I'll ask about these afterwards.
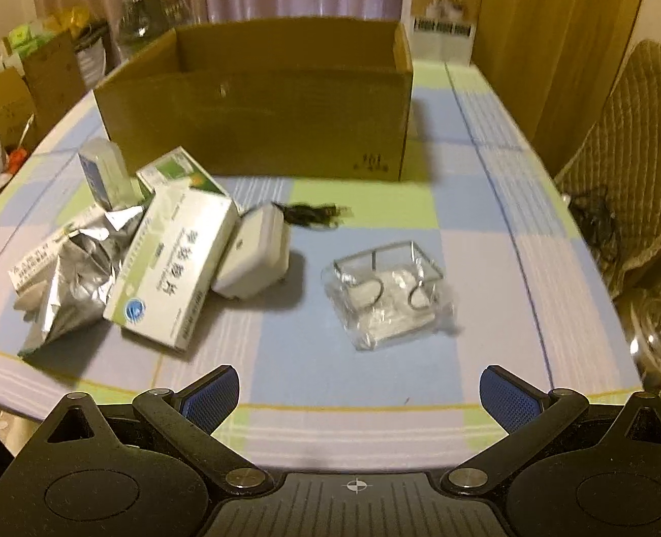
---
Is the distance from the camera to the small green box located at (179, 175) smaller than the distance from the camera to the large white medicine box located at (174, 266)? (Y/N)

N.

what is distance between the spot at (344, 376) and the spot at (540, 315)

I get 6.9 inches.

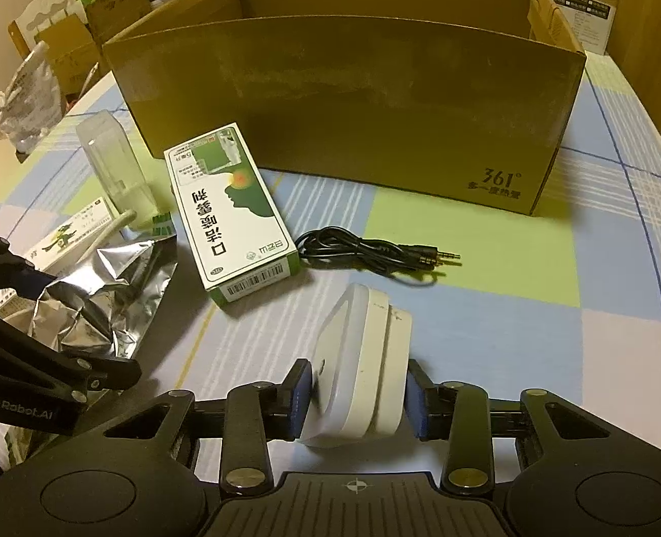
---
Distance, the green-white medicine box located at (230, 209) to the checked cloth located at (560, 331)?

Approximately 8.0 inches.

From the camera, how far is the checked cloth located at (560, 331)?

Close to 7.8 inches.

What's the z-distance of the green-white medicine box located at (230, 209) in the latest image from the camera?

8.4 inches or so.

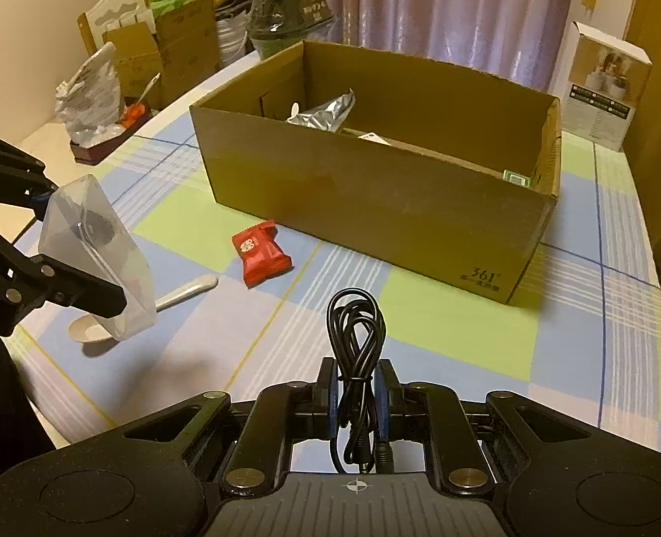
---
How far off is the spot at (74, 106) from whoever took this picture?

Its depth is about 37.3 inches.

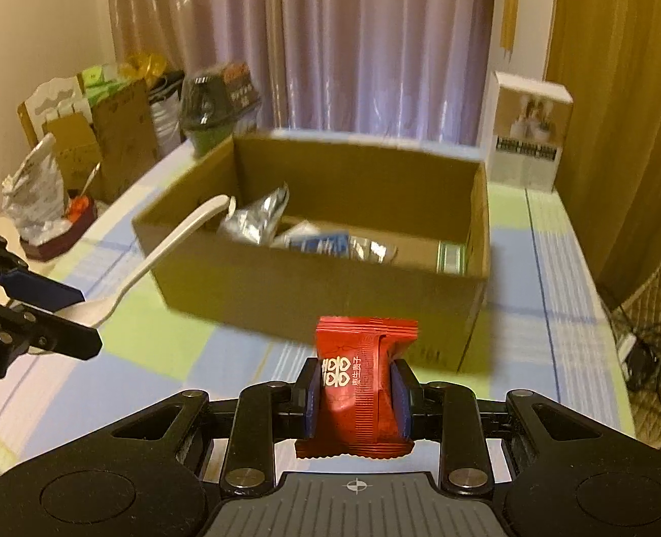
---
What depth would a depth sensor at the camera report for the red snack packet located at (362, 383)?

Looks like 4.6 inches.

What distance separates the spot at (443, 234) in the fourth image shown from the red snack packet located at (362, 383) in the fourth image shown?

Around 15.0 inches, point to point.

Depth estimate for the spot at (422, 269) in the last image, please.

Its depth is about 10.4 inches.

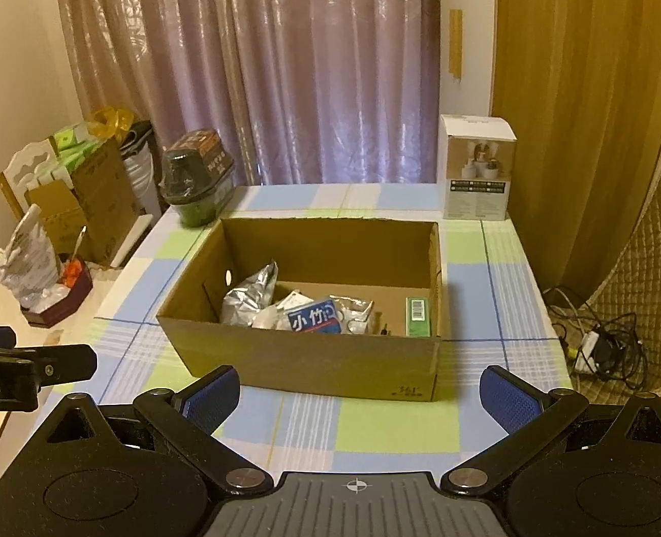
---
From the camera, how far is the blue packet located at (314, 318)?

The depth is 18.4 inches.

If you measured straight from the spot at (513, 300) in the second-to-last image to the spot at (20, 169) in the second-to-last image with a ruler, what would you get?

Somewhere around 51.0 inches.

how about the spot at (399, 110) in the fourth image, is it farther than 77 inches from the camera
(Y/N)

N.

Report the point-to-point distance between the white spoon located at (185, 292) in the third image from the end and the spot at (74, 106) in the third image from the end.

It's about 41.8 inches.

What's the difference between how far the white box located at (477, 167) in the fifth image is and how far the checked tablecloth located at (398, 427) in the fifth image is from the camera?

Around 8.2 inches deeper.

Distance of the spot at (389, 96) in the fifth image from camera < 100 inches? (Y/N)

Y.

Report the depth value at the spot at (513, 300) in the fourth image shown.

Close to 15.6 inches.

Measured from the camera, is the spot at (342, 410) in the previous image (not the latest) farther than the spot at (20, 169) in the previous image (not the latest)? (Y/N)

N.

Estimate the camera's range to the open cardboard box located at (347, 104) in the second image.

8.4 inches or so.

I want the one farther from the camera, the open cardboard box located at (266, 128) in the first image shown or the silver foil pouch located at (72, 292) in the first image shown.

The open cardboard box is the farther one.

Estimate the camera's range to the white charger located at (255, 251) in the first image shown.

About 10.6 inches from the camera.

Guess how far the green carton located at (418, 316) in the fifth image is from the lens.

Estimated at 18.2 inches.

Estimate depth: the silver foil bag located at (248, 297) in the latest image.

That's 20.5 inches.

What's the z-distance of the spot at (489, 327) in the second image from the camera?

I'd say 8.0 inches.

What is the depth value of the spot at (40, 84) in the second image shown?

About 31.6 inches from the camera.

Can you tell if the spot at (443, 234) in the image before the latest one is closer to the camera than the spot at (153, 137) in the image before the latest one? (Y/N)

Y.

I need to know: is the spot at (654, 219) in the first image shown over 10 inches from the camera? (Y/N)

Y.

